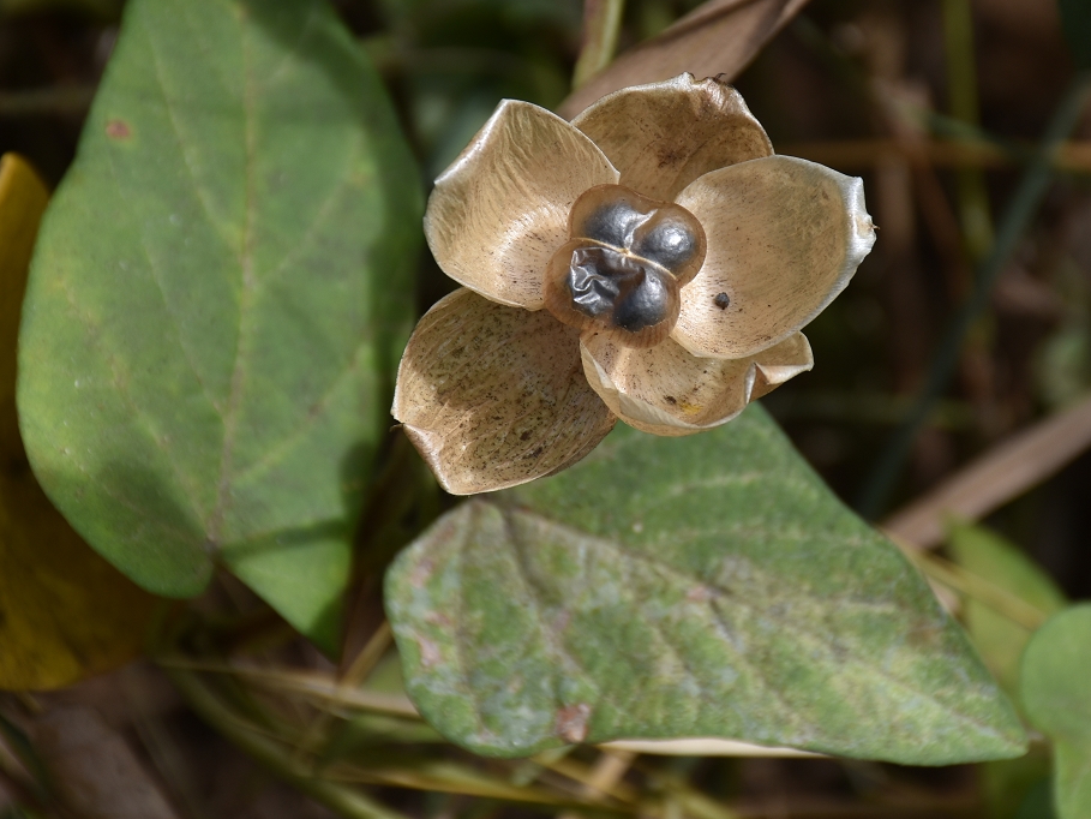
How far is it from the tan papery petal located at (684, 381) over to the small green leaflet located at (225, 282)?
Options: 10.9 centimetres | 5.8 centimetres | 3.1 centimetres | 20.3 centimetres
3.1 centimetres
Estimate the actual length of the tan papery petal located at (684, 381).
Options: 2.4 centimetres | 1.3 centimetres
1.3 centimetres
